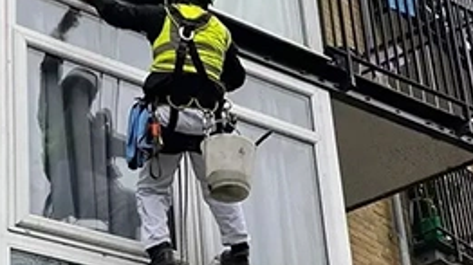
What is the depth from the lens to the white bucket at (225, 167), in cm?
600.8
